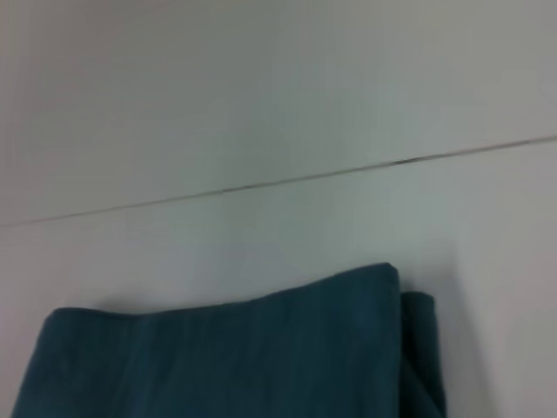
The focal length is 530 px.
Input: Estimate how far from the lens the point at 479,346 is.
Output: roughly 10.0 inches
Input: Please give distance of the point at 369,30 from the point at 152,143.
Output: roughly 8.0 inches
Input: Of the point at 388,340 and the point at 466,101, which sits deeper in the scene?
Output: the point at 466,101
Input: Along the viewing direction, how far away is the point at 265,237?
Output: roughly 13.7 inches
